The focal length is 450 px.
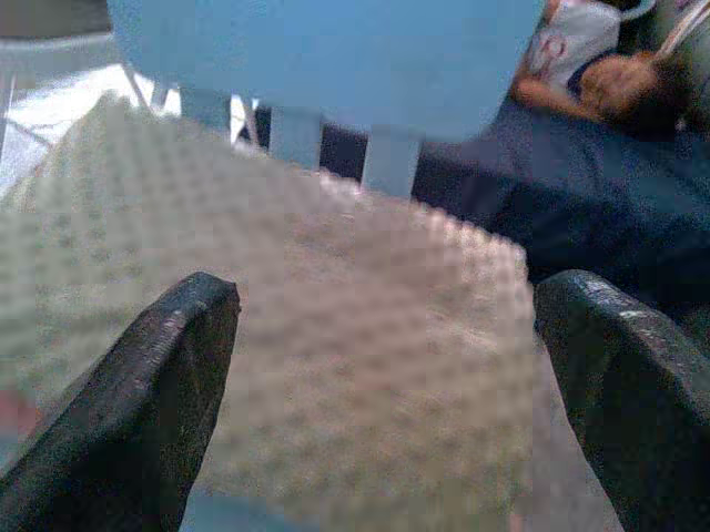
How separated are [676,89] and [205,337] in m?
1.070

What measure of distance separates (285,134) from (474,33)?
179 mm

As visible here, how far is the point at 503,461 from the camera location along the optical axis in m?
0.242

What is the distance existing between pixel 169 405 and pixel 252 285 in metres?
0.228

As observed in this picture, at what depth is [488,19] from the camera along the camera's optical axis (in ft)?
1.049

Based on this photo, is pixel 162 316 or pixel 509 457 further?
pixel 509 457

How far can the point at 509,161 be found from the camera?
810 millimetres

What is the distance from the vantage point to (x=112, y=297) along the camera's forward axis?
276 mm

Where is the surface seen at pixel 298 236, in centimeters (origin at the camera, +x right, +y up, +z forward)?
(-4.1, 2.0, 32.7)

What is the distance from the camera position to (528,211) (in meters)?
0.798

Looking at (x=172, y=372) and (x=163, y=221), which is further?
(x=163, y=221)

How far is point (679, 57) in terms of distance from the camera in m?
1.063

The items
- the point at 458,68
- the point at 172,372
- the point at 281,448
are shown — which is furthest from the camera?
the point at 458,68

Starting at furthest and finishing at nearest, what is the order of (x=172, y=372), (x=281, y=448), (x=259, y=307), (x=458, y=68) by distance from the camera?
(x=458, y=68)
(x=259, y=307)
(x=281, y=448)
(x=172, y=372)

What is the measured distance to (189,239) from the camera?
311 mm

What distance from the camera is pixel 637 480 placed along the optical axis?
0.226 ft

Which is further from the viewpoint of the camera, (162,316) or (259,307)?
(259,307)

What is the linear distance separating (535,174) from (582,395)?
0.776m

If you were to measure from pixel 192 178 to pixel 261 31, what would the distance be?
0.134m

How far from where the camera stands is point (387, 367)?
0.867 feet

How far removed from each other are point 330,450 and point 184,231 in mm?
180

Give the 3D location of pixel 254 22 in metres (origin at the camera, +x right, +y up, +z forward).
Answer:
(-0.082, 0.195, 0.361)

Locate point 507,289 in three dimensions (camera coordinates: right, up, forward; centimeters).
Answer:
(11.0, -1.9, 32.7)
